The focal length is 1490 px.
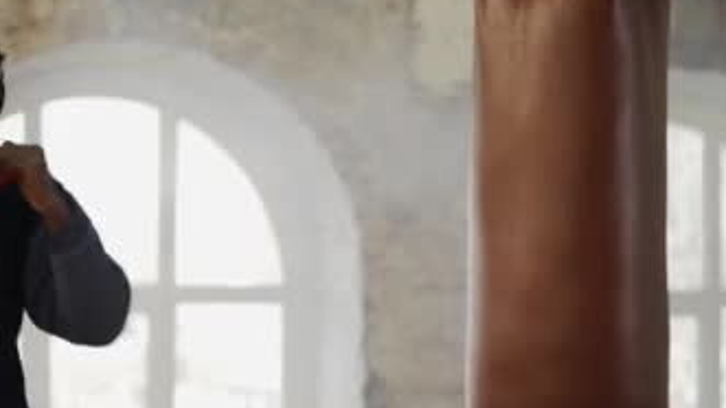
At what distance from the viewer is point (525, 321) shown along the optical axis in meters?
2.74

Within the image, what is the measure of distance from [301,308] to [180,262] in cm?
46

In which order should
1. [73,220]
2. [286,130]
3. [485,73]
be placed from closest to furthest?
[73,220] < [485,73] < [286,130]

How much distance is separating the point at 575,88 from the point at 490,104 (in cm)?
17

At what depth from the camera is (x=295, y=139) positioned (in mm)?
5084

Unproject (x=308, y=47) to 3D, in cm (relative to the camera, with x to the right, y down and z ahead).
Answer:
(-18, -51, 486)

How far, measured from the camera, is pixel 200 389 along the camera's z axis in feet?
17.2

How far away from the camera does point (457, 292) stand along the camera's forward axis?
4.96 meters

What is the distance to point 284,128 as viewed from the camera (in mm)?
5073

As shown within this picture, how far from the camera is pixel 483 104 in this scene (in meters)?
2.83

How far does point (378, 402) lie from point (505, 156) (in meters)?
2.25

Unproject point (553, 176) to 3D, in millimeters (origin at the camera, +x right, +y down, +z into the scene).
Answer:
(348, -50, 2724)

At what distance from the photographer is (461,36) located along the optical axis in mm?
4996

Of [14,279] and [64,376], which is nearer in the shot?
[14,279]

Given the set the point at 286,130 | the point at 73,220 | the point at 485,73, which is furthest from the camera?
the point at 286,130

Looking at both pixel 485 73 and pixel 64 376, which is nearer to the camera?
pixel 485 73

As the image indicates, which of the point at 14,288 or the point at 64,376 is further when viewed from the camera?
the point at 64,376

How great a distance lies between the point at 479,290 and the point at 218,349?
8.37ft

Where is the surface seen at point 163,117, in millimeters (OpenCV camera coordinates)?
(-693, -300, 5176)

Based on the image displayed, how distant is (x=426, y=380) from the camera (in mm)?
4926

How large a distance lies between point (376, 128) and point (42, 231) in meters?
2.54

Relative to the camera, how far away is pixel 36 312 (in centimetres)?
248

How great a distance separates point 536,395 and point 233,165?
2.70m
